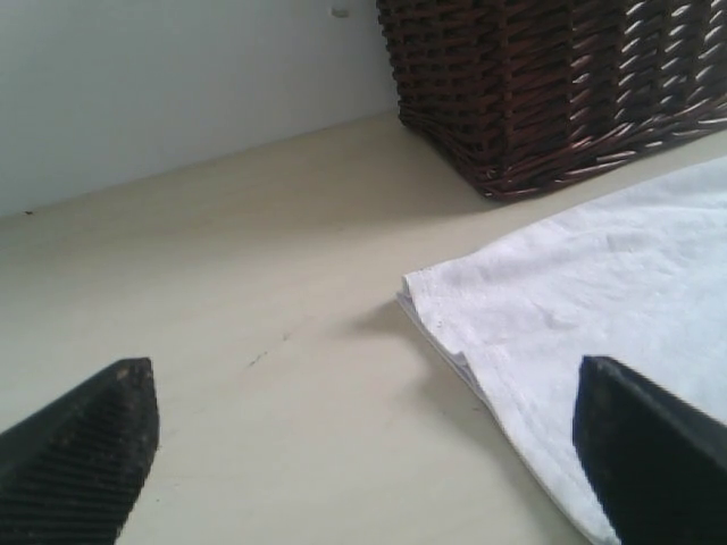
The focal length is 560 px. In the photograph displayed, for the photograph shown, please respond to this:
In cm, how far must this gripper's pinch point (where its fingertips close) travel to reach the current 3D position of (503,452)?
19.2

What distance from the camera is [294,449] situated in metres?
0.310

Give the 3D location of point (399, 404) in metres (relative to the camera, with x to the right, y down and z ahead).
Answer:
(0.022, 0.090, 0.320)

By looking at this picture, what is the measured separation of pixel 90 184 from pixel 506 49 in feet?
1.595

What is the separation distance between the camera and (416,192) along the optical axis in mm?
513

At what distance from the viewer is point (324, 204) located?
0.526m

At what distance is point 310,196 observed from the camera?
0.546 meters

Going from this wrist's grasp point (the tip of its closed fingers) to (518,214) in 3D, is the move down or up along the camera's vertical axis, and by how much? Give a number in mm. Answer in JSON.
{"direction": "up", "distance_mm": 59}

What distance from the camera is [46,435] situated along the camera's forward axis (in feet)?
0.276

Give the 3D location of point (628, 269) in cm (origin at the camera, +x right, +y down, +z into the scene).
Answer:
(17.7, 1.5, 37.4)

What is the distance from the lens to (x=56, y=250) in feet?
1.818

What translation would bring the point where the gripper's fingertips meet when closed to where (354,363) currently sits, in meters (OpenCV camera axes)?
(-0.006, 0.042, 0.233)

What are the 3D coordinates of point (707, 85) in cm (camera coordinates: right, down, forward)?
(29.2, -13.7, 47.8)

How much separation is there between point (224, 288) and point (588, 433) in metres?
0.368

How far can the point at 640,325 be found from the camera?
0.332 metres

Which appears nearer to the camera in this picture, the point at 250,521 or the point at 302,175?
the point at 250,521

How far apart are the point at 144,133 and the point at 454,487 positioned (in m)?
0.519

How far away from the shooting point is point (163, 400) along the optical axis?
36.1 centimetres

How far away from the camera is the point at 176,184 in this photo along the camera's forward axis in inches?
24.67

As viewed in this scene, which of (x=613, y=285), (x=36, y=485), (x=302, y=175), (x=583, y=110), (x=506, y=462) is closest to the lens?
(x=36, y=485)

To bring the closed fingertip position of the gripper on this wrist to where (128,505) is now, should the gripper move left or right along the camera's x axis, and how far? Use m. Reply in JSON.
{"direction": "left", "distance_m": 0.046}

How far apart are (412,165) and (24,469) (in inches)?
19.79

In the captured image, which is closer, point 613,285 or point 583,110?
point 613,285

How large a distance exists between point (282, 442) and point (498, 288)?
0.174m

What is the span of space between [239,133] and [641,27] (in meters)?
0.425

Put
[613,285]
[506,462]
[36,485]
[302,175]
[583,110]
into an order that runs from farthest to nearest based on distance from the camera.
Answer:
[302,175]
[583,110]
[613,285]
[506,462]
[36,485]
